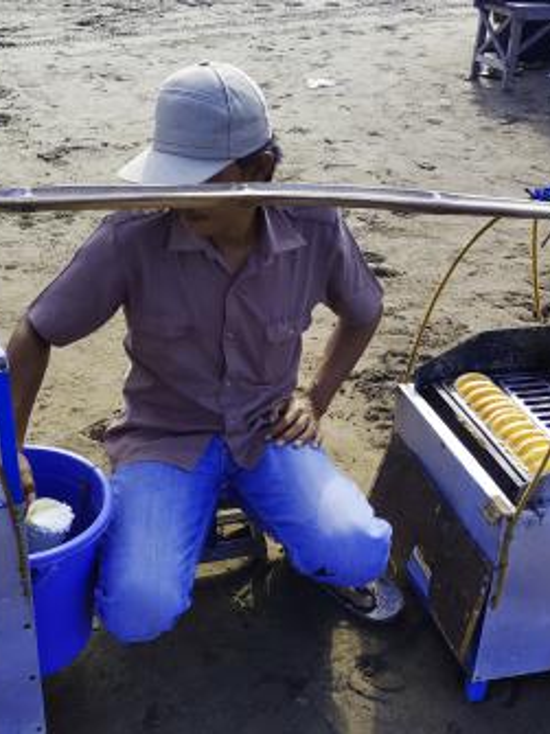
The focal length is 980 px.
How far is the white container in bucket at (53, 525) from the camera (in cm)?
233.0
